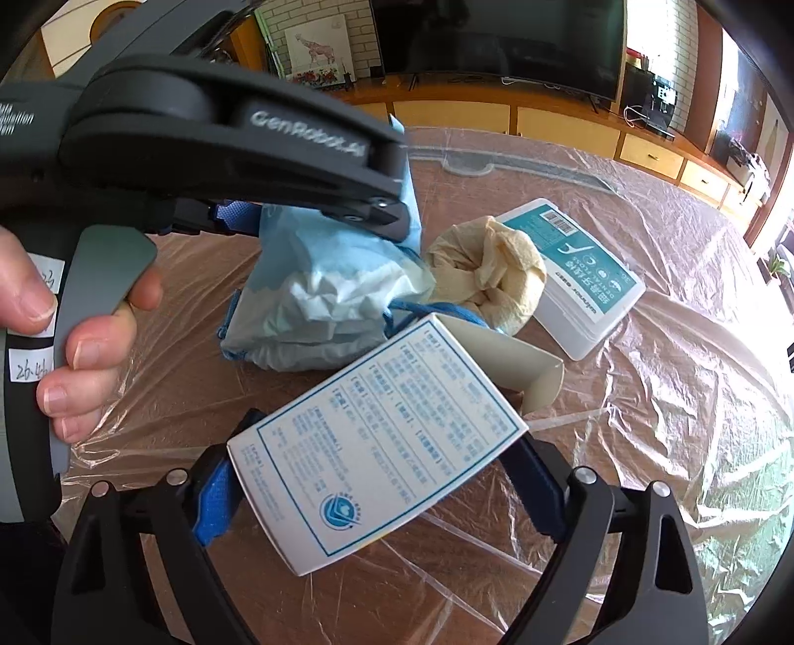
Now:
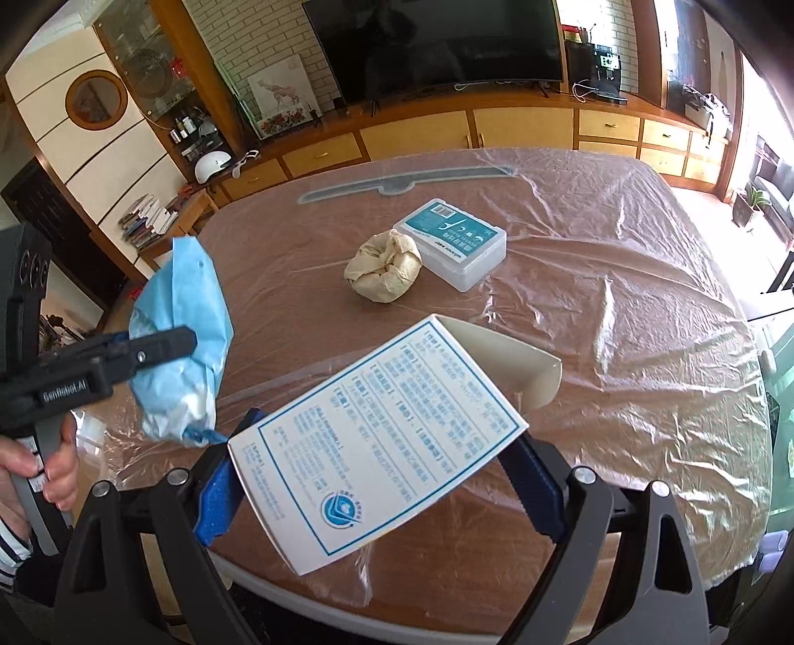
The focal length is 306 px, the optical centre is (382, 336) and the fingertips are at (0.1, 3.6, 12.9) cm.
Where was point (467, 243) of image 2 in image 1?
[602, 290]
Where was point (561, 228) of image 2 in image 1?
[677, 286]
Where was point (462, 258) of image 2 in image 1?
[594, 313]
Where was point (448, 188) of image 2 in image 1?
[539, 186]
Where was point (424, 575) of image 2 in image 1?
out of view
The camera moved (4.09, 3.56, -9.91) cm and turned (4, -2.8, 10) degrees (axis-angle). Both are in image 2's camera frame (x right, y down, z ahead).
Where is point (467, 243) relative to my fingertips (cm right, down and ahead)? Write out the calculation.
Same point in image 1: (602, 290)
Lens distortion: too large to triangulate
Depth by eye ≈ 21.0 cm
Right of the camera ≈ 6.2 cm
Down from the camera ≈ -6.7 cm
Offset = (right, down, depth) - fingertips = (6.2, -6.7, 21.0) - (0.1, 3.6, 12.9) = (6.1, -10.3, 8.1) cm
Between the fingers? no
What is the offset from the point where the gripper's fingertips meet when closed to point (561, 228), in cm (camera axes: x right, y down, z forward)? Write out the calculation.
Same point in image 1: (677, 286)
Lens distortion: too large to triangulate
Depth by eye ≈ 22.5 cm
Right of the camera ≈ 15.8 cm
Down from the camera ≈ -9.5 cm
Offset = (right, down, depth) - fingertips = (15.8, -9.5, 22.5) - (0.1, 3.6, 12.9) = (15.7, -13.1, 9.6) cm
Between the fingers? no
